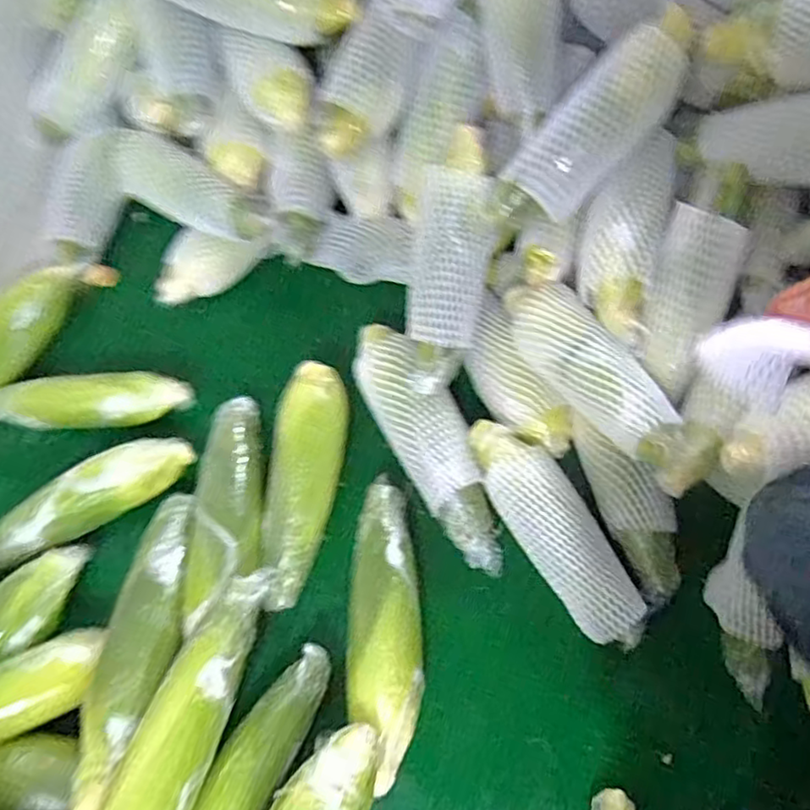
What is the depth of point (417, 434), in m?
0.604
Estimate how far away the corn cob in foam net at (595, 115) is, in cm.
56.7
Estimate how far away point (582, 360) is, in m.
0.558
